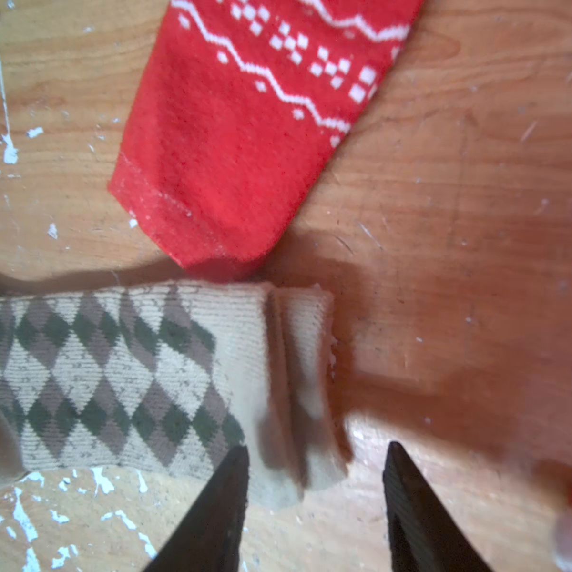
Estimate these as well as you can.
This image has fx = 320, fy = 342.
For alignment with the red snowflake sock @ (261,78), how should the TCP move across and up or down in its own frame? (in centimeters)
1.9 centimeters left / 9.6 centimeters up
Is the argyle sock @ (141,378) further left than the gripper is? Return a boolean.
true
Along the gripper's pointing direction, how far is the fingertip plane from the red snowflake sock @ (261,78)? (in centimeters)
approximately 5.8 centimeters
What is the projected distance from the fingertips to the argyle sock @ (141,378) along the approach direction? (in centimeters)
approximately 4.2 centimeters
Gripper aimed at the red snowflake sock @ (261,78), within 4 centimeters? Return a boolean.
false
